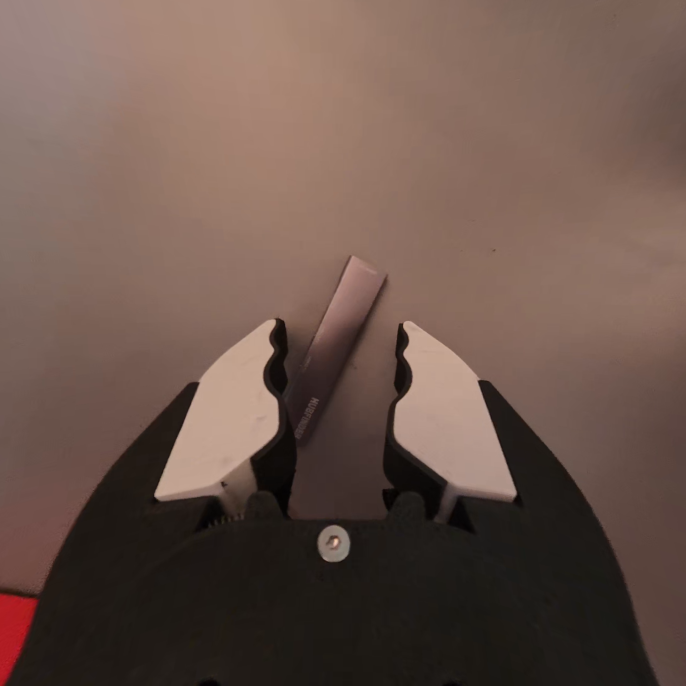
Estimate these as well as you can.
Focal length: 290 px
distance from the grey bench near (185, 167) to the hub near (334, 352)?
roughly 0.116 m

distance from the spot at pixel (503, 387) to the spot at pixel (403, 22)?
roughly 0.190 m

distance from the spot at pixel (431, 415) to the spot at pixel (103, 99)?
roughly 0.197 m

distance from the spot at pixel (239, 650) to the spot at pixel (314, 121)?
roughly 0.180 m

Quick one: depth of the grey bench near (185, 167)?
roughly 0.140 m

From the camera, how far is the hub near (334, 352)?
roughly 0.155 m

